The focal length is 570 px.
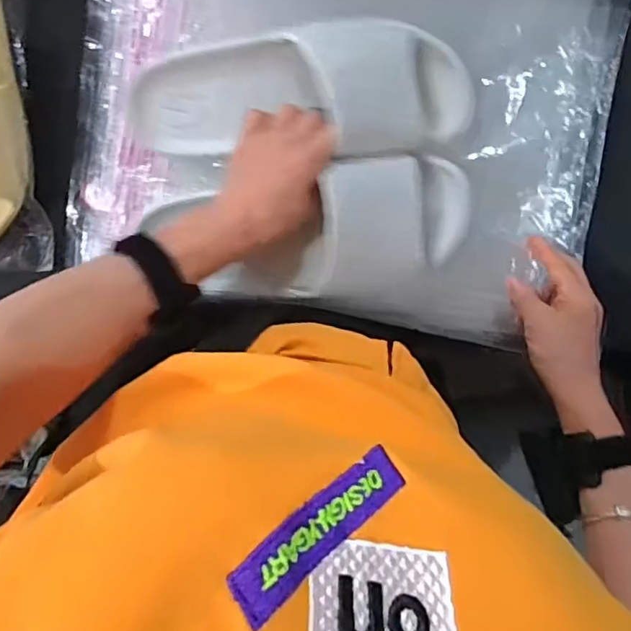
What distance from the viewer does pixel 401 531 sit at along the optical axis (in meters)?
0.19

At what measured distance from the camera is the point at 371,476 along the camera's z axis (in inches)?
7.64

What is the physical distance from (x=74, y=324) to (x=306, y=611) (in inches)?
8.70

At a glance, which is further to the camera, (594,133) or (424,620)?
(594,133)

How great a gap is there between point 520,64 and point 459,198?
132mm

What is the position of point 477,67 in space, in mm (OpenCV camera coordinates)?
(141, -217, 454)

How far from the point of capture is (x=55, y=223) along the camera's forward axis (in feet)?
1.58

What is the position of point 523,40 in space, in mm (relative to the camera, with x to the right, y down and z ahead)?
(182, -240, 447)

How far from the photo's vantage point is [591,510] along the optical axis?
1.328 feet

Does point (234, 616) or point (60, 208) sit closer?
point (234, 616)

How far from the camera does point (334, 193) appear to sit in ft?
1.32

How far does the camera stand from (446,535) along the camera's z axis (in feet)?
0.61

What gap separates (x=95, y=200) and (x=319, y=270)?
202 millimetres

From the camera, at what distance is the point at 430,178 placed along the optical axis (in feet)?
1.48

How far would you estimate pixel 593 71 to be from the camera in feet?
1.47

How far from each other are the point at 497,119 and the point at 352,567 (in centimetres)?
40.7

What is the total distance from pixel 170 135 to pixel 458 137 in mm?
242

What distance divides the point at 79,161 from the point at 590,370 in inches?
17.50

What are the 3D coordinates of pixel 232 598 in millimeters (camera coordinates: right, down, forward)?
(-20, 69, 161)

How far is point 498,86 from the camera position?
45.9 cm

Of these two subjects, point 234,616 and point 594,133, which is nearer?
point 234,616
